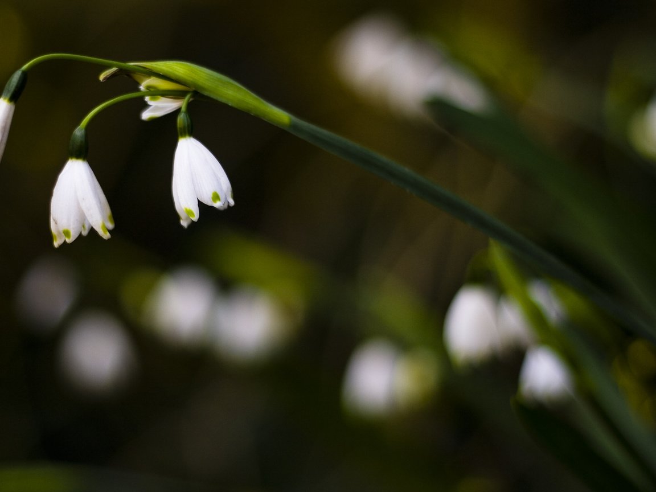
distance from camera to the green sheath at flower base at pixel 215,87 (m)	0.17
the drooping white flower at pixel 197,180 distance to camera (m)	0.18
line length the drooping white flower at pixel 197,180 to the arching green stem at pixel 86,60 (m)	0.03
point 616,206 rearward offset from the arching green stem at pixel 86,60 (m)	0.09
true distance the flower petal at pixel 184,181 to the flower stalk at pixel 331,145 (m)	0.03
